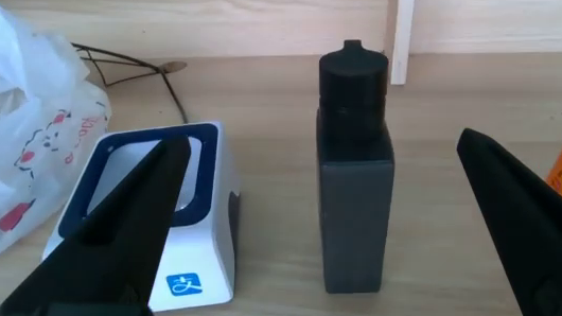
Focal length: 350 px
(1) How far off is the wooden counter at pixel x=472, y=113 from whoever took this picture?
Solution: 13.5 in
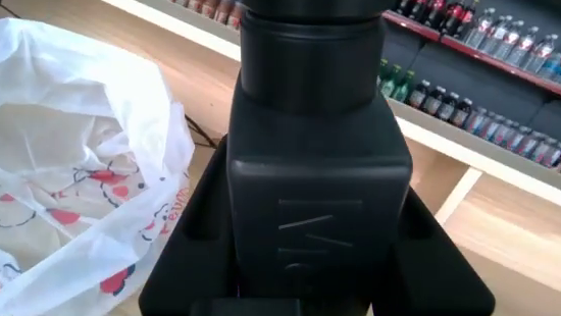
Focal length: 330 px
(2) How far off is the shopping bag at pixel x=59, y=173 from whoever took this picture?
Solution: 14.3 in
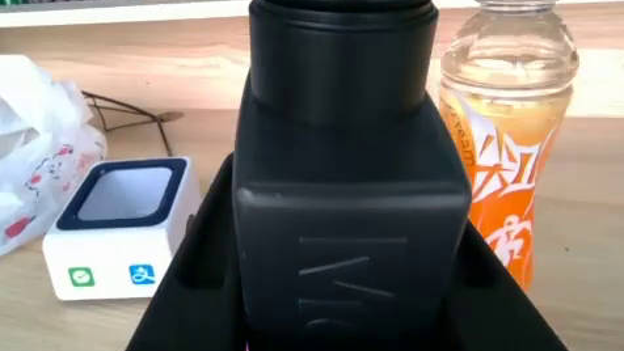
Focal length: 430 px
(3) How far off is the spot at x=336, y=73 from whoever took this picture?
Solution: 2.6 in
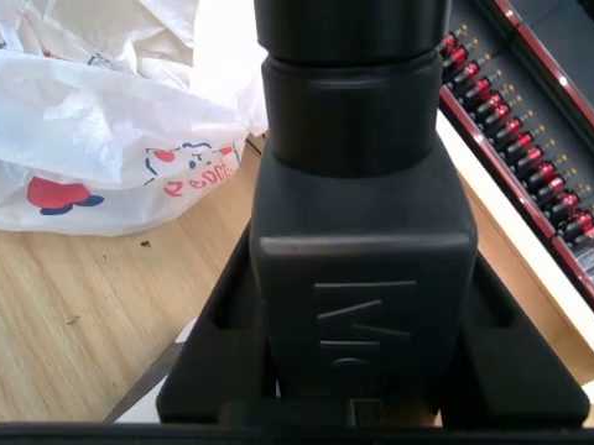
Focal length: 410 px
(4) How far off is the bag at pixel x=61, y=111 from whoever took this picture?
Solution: 6.2 in
